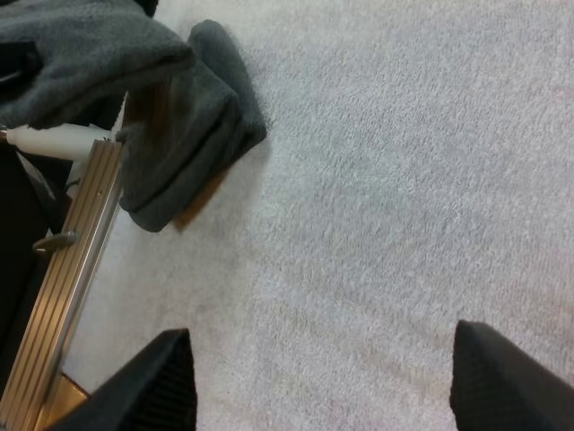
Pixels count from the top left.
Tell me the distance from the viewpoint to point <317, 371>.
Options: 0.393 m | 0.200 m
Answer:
0.393 m
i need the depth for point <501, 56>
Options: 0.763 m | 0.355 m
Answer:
0.355 m
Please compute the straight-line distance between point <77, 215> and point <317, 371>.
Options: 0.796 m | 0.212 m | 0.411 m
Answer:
0.411 m
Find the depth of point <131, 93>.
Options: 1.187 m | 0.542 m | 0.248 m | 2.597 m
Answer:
0.542 m
